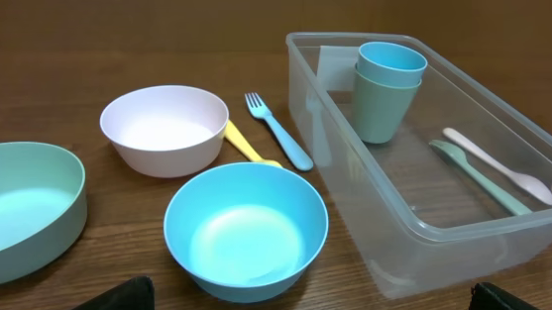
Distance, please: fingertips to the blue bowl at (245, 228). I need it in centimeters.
19.5 cm, roughly.

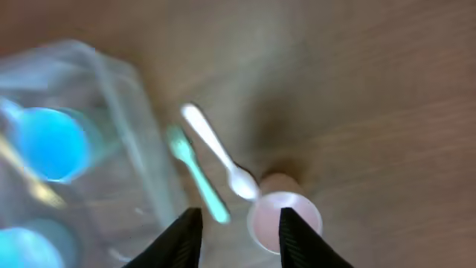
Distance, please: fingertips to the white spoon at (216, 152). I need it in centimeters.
24.4 cm, roughly.

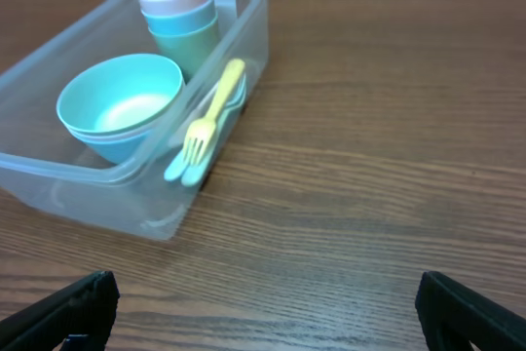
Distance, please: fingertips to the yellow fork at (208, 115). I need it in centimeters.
21.3 cm, roughly.

